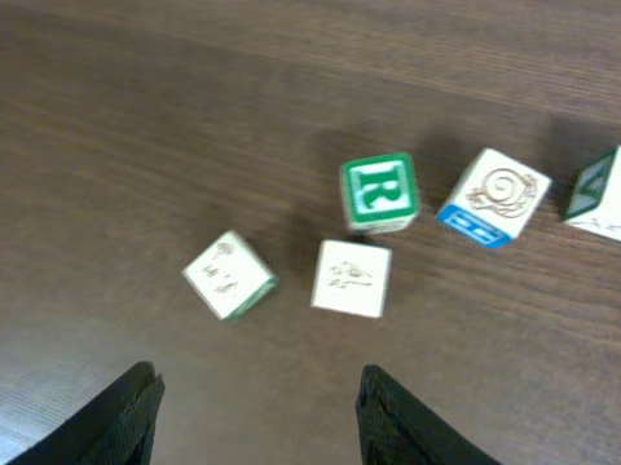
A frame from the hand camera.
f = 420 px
Which way would a fan aimed from the plain pale cube at 353,279 at the blue-marked cube at 494,195 push the air, right or left as seen by the camera?
1: left
2: right

2

If the blue-marked cube at 494,195 is pushed straight away from the tilted cube at 230,274, which way does the blue-marked cube at 494,195 slide in the image, left or right?
1: left
2: right

2

Annotating this image, I draw a line starting at the gripper and ending at the plain pale cube at 353,279. Does it head left or right?
1: right
2: left

1

